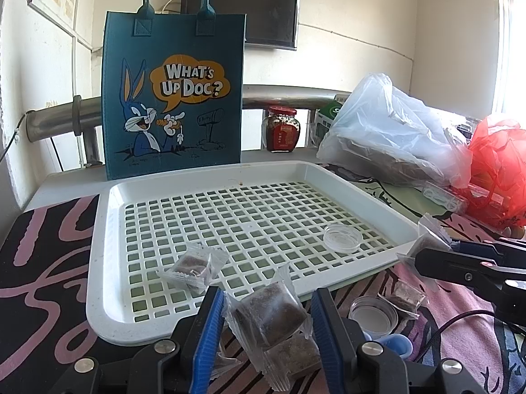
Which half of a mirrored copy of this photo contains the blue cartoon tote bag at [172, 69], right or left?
right
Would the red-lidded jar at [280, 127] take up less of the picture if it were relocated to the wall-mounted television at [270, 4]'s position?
yes
